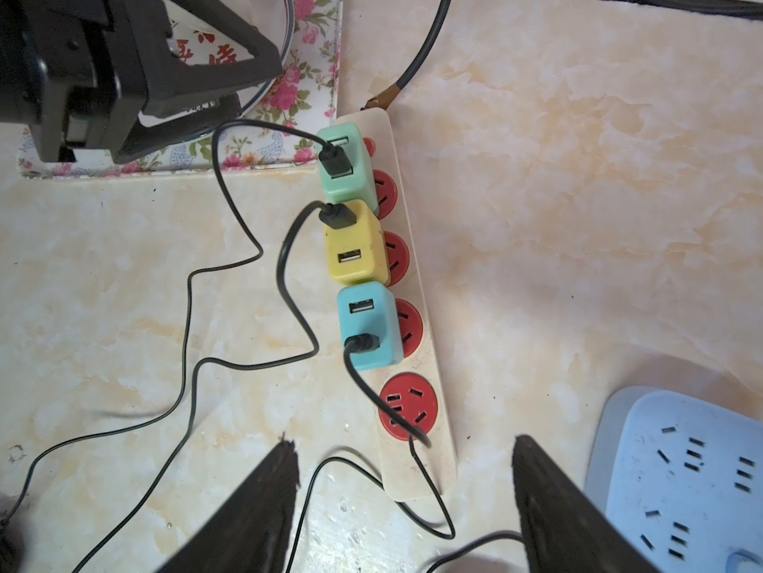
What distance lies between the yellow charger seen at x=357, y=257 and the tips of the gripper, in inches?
4 inches
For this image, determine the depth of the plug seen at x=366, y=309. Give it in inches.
6 inches
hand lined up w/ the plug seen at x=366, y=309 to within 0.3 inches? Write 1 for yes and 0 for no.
0
